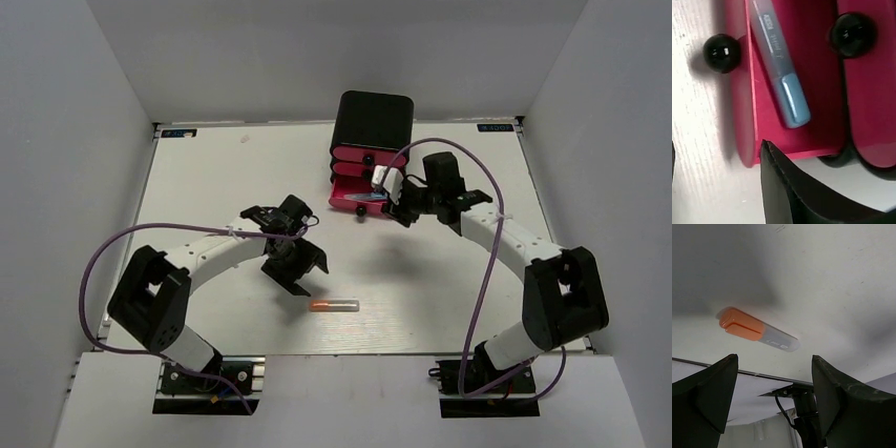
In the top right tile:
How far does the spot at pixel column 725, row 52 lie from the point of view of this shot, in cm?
23 centimetres
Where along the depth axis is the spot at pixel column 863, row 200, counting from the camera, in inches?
13 inches
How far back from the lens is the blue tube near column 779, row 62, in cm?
27 centimetres
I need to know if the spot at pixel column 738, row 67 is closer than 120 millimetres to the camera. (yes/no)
no
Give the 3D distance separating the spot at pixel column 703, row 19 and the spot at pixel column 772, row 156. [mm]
183 millimetres
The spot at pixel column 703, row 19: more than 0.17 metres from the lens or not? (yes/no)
yes
